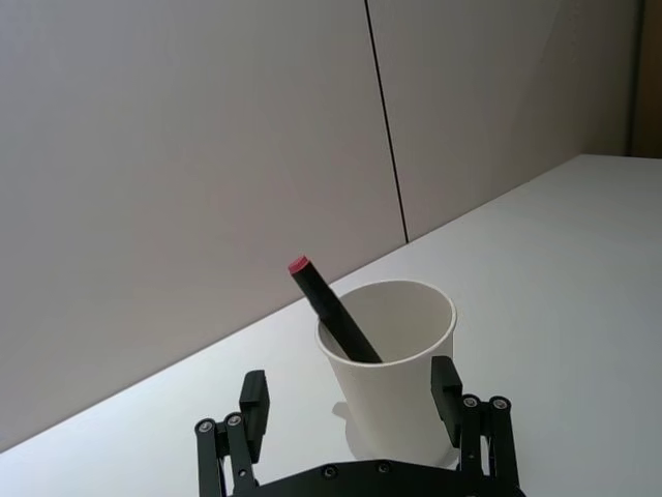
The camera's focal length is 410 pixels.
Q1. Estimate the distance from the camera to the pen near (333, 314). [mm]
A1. 253

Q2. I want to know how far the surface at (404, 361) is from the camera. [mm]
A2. 212

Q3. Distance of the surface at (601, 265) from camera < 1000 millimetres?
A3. yes

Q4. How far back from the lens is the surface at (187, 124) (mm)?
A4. 392

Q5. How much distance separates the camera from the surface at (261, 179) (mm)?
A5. 445

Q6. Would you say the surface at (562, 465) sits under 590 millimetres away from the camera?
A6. yes

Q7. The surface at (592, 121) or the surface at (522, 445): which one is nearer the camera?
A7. surface at (522, 445)

